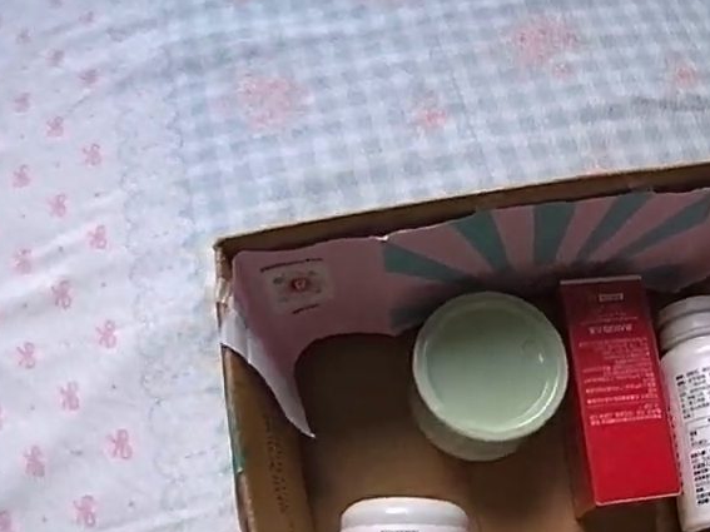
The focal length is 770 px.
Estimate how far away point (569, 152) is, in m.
0.40
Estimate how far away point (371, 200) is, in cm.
40.3
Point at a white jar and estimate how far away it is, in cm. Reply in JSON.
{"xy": [704, 367], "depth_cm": 31.5}
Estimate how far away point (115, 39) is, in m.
0.46
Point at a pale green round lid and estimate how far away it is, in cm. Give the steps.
Pixel: (488, 367)
Edge pixels: (421, 331), (560, 401)
Apparent size = √((560 − 421)² + (401 − 331)²) = 156 px
Actual size ≈ 6.7 cm
Depth = focal length × actual size / apparent size = 770 × 6.7 / 156 = 33.1 cm
